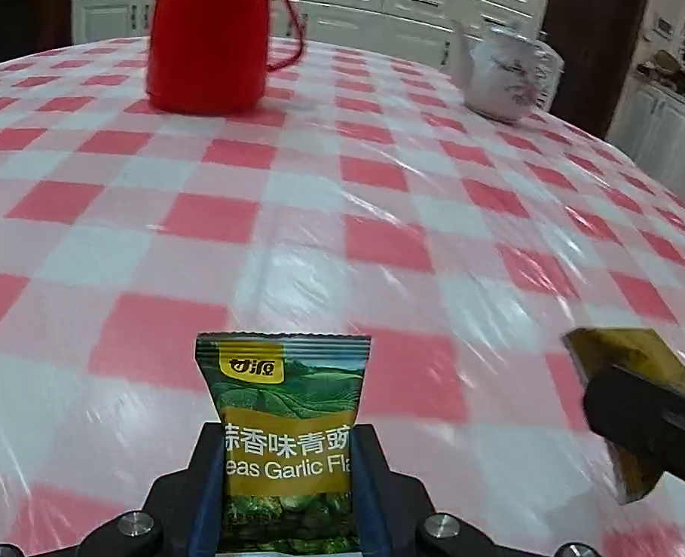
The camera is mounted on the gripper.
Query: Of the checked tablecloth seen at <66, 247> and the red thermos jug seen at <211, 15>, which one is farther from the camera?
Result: My answer is the red thermos jug.
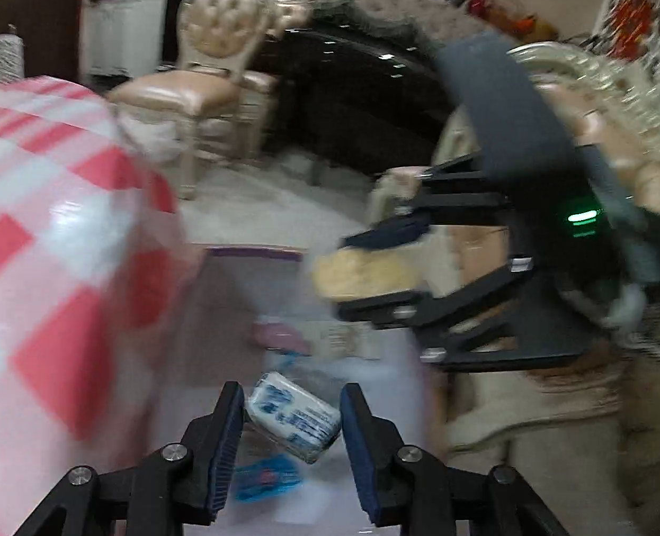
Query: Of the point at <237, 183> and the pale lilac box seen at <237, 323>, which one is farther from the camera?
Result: My answer is the point at <237, 183>.
